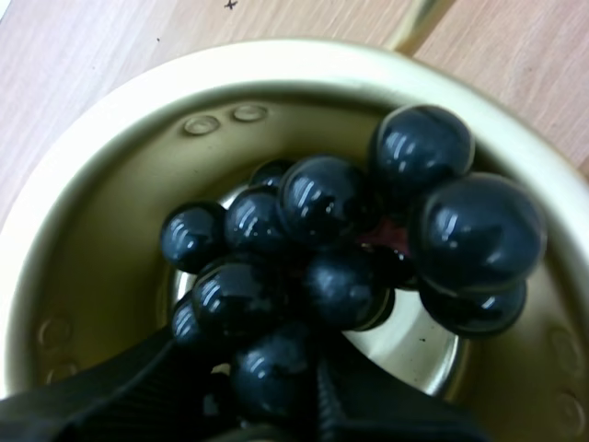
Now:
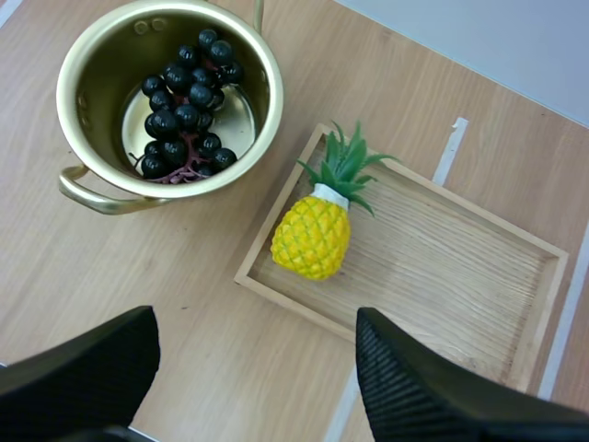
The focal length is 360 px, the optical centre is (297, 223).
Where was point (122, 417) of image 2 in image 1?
on the gripper
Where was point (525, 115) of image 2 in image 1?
out of view
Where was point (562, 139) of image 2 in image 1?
out of view
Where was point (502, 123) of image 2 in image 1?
out of view
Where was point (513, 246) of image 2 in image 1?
out of view
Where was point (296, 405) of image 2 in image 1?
out of view
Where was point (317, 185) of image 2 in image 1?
out of view
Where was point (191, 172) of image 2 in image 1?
out of view
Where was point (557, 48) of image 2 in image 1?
out of view
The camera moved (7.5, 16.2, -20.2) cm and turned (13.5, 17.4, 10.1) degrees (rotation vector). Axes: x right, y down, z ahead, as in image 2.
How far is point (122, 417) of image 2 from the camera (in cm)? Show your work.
Same point in image 1: it moves with the camera, so can't triangulate
Depth: about 9.5 cm
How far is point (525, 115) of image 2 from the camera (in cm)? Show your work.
Same point in image 1: out of view, so can't triangulate
Depth: about 37.7 cm
